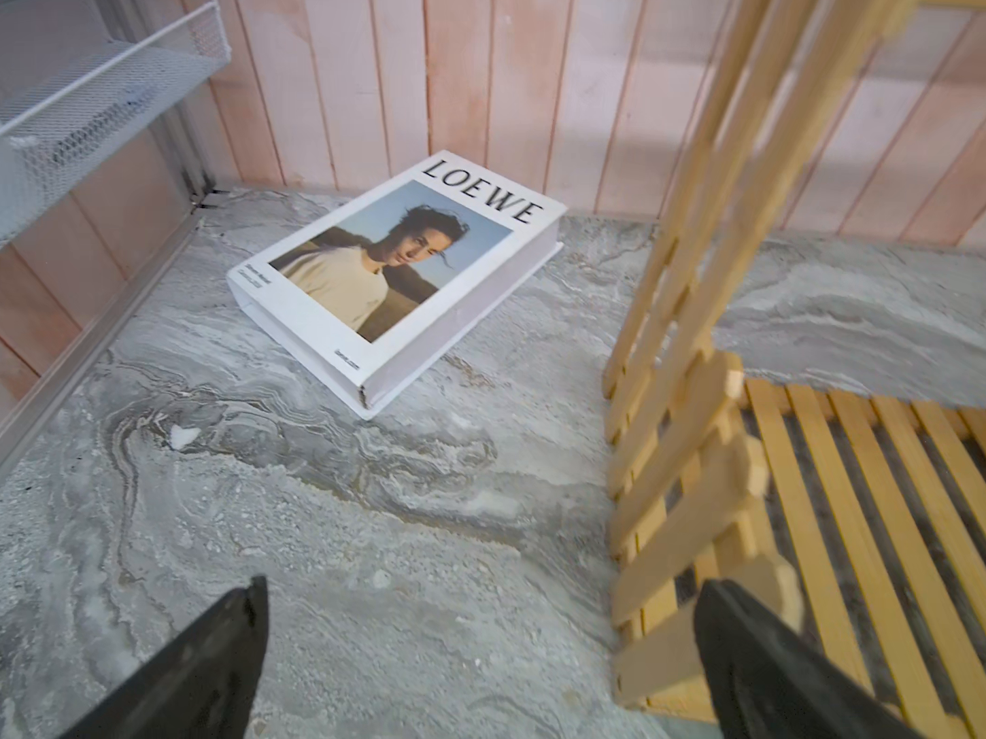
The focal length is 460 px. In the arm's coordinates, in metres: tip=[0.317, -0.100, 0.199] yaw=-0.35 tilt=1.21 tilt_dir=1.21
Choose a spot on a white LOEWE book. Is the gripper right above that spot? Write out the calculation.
White LOEWE book: at (381, 281)
Spot straight below the gripper: (469, 708)
Error right in the picture ~ -0.077 m
Error up in the picture ~ 0.257 m
Picture right, in the arm's axes = (cos(yaw), sin(yaw)) = (cos(-0.35), sin(-0.35)) = (0.939, -0.343)
Picture up, in the arm's axes = (-sin(yaw), cos(yaw)) = (0.343, 0.939)
Move = error right * picture right + error up * picture up = -0.077 * (0.939, -0.343) + 0.257 * (0.343, 0.939) = (0.016, 0.268) m
Goal = tip + move = (0.317, -0.100) + (0.016, 0.268) = (0.333, 0.168) m
Length of the move = sqrt(0.016**2 + 0.268**2) = 0.268 m
Lined up (within 0.02 m)? 0.268 >= 0.02, so no
